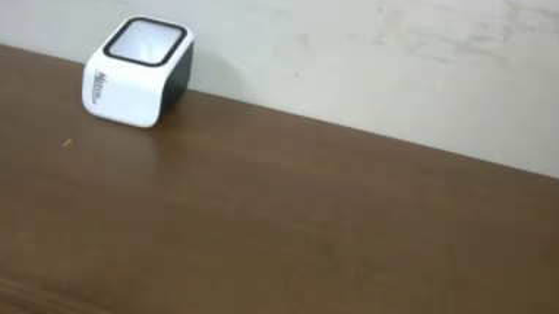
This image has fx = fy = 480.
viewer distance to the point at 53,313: 30 cm
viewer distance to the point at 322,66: 61 cm
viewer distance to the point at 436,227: 46 cm
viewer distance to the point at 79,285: 32 cm
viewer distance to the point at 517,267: 43 cm
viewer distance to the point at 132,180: 44 cm
